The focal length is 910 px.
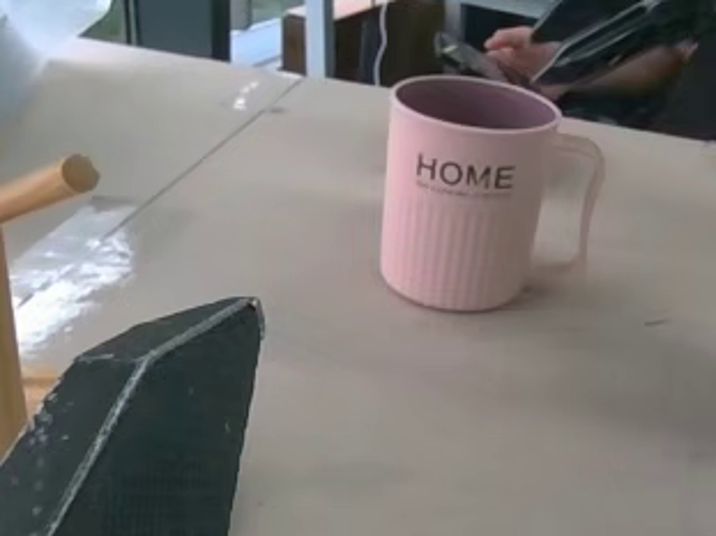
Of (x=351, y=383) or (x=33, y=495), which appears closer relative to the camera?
(x=33, y=495)

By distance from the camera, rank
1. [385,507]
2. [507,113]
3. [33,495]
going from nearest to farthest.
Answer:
[33,495], [385,507], [507,113]

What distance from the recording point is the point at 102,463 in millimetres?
68

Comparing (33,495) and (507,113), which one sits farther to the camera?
(507,113)

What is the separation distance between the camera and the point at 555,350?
397 mm

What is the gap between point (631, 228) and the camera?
0.510m

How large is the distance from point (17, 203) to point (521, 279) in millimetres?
266

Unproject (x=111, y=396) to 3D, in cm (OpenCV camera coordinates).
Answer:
(-1.8, 1.0, 7.2)

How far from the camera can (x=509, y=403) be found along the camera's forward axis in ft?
1.178

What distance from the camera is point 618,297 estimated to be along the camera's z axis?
0.441m

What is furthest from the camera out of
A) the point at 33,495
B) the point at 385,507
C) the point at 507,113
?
the point at 507,113

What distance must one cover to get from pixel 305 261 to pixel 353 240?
33 mm

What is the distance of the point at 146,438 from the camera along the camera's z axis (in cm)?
7.4

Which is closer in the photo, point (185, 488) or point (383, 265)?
point (185, 488)

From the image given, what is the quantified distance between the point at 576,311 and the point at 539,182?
0.222ft

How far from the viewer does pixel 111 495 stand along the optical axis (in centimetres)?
6.9

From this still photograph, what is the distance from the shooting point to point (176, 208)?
0.510m

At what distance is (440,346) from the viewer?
397 mm

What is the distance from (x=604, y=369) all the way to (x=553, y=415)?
0.045m

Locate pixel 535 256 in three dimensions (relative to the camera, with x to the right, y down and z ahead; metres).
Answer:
(0.094, -0.006, 0.472)

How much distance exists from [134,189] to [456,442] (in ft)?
0.895

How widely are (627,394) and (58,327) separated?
23.8 centimetres

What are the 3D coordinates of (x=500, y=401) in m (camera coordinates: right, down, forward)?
(0.058, 0.054, 0.361)
